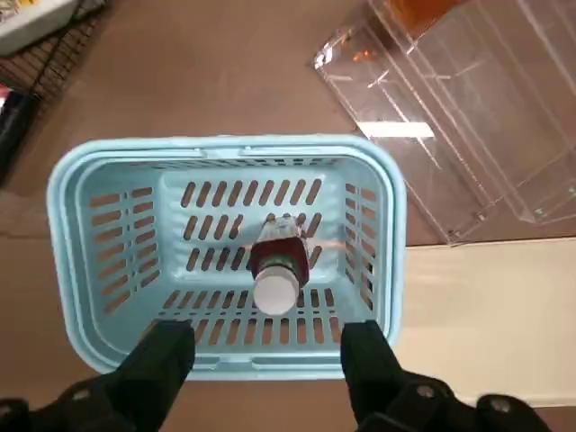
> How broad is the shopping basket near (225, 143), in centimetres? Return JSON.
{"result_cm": 32}
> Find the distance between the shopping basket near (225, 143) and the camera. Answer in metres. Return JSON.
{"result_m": 0.30}
